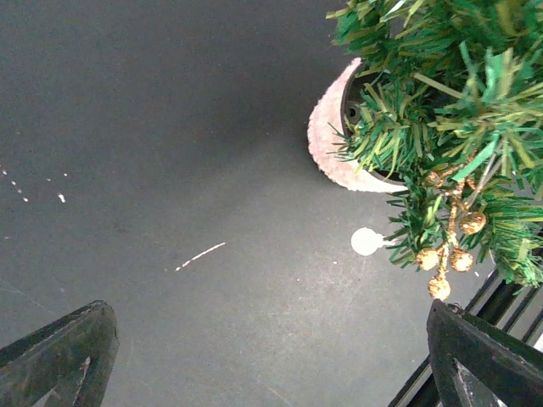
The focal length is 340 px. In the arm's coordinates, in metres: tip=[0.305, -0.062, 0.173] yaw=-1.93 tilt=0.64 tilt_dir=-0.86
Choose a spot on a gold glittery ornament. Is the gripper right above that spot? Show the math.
Gold glittery ornament: pixel (428, 256)
Spot straight below the gripper: (203, 270)
Offset right in the picture ≈ 0.064 m
Offset up in the picture ≈ 0.017 m
Picture right, in the arm's axes = (cos(yaw), sin(yaw)) = (cos(-1.93), sin(-1.93)) = (-0.352, -0.936)
Picture up, in the arm's axes = (-sin(yaw), cos(yaw)) = (0.936, -0.352)
Move = offset right × picture right + offset up × picture up = 0.064 × (-0.352, -0.936) + 0.017 × (0.936, -0.352) = (-0.007, -0.066) m
Goal = tip + move = (0.305, -0.062) + (-0.007, -0.066) = (0.298, -0.128) m
Distance to move = √((-0.007)² + (-0.066)²) = 0.066 m
Lined up (within 0.02 m)? 0.066 ≥ 0.02, so no
